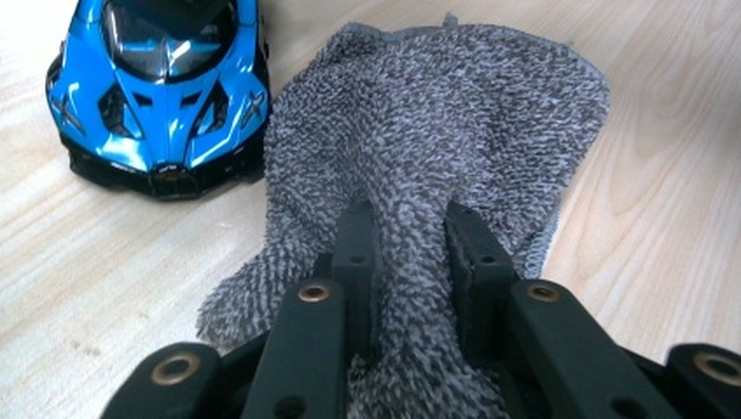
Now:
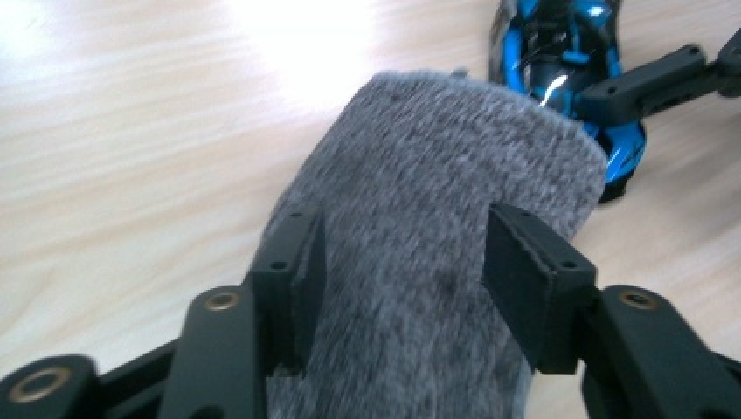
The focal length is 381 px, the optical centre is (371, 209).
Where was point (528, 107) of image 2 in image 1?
moved
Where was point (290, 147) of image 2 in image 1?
out of view
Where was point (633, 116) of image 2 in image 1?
moved
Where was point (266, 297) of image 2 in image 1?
on the gripper
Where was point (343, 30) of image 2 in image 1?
out of view
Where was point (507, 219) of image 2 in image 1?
on the gripper
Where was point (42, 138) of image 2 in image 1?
out of view
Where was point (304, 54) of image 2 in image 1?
out of view
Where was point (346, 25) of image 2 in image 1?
out of view
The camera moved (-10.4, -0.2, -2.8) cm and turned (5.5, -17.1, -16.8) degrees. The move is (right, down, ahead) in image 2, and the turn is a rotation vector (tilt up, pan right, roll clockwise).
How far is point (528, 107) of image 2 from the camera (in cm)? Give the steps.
In image 1: it moved, so can't triangulate
Depth ~ 14.4 cm
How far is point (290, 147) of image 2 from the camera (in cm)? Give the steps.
In image 1: out of view, so can't triangulate
Depth ~ 18.0 cm
